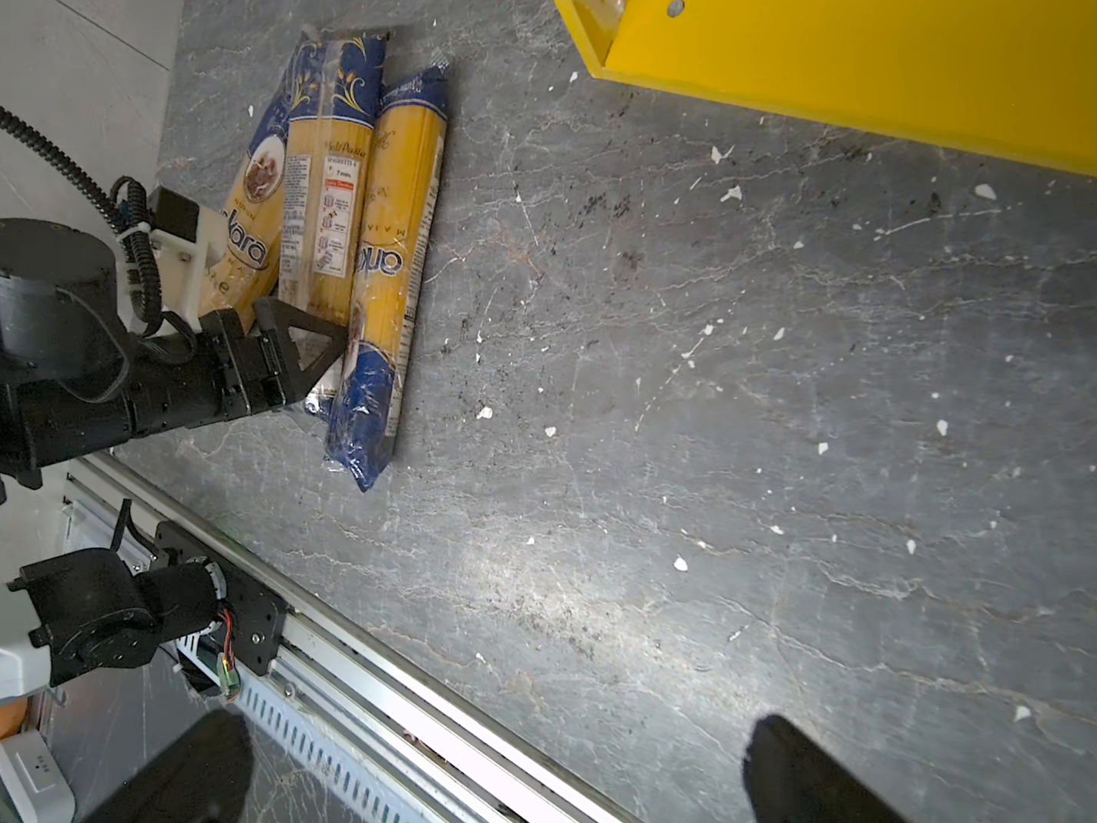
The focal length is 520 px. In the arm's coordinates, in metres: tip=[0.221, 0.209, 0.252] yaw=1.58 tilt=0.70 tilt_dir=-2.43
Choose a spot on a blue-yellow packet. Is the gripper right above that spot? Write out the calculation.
Blue-yellow packet: at (414, 104)
Spot straight below the gripper: (687, 546)
Error right in the picture ≈ -0.172 m
Error up in the picture ≈ 0.286 m
Picture right, in the arm's axes = (cos(yaw), sin(yaw)) = (cos(1.58), sin(1.58)) = (-0.009, 1.000)
Picture up, in the arm's axes = (-sin(yaw), cos(yaw)) = (-1.000, -0.009)
Move = error right * picture right + error up * picture up = -0.172 * (-0.009, 1.000) + 0.286 * (-1.000, -0.009) = (-0.284, -0.175) m
Goal = tip + move = (0.221, 0.209) + (-0.284, -0.175) = (-0.063, 0.034) m
Distance to move = sqrt((-0.284)^2 + (-0.175)^2) = 0.334 m
Lined up (within 0.02 m)? 0.334 >= 0.02, so no
